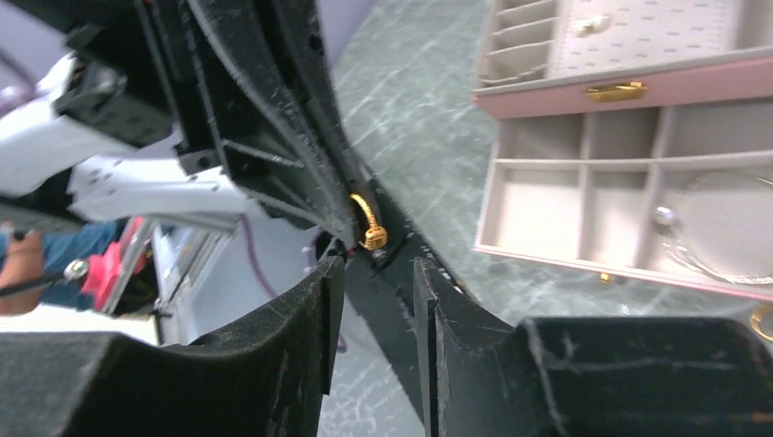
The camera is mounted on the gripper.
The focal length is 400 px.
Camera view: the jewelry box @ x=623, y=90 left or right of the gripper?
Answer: right
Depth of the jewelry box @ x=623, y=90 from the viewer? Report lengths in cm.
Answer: 26.5
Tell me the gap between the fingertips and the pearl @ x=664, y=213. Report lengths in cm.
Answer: 23.5
